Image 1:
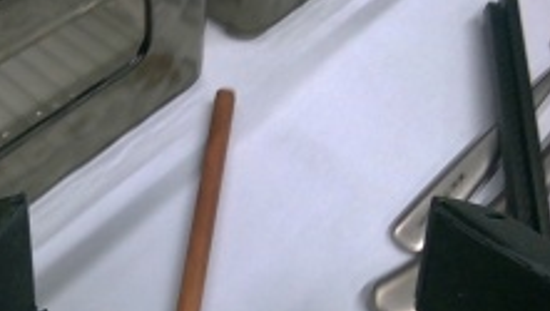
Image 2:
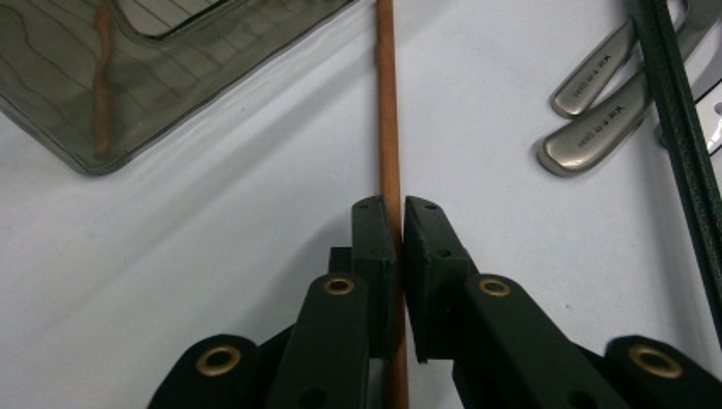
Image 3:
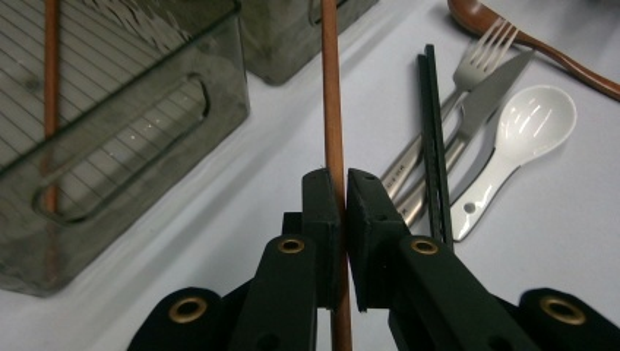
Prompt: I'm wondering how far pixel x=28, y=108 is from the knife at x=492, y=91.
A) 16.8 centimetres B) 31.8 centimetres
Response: B)

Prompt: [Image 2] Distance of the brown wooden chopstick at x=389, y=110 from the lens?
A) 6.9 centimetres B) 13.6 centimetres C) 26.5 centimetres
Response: B)

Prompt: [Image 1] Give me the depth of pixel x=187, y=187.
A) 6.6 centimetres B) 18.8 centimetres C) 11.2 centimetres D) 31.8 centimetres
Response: B)

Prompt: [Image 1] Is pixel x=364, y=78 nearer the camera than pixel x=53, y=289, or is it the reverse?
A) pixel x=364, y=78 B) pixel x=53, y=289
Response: B)

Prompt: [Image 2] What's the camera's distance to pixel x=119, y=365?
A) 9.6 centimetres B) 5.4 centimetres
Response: A)

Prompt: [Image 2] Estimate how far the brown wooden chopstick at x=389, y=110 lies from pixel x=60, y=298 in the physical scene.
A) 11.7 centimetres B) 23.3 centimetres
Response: A)

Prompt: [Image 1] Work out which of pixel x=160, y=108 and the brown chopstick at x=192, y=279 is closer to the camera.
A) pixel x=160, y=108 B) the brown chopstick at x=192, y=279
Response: B)

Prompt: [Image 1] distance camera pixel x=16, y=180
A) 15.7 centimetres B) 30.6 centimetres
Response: A)

